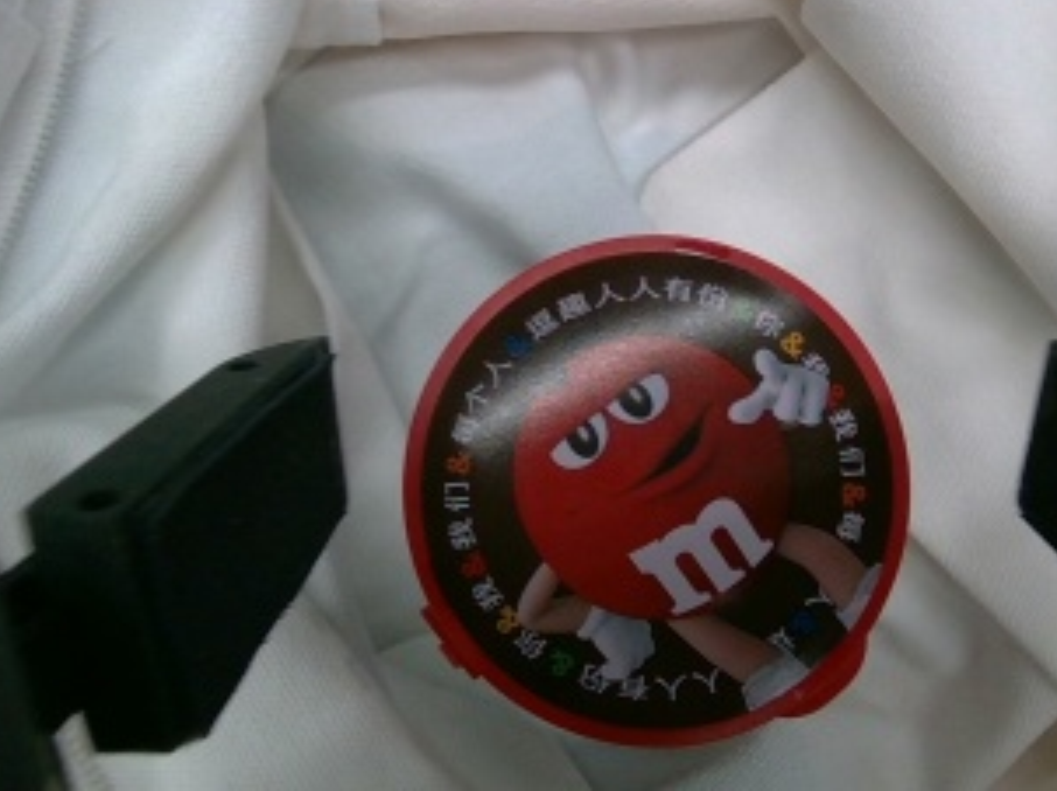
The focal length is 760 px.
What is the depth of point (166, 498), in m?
0.063
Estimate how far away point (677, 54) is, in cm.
18.0
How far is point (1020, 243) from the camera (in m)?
0.154
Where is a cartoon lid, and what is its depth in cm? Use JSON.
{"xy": [656, 453], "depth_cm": 9.4}
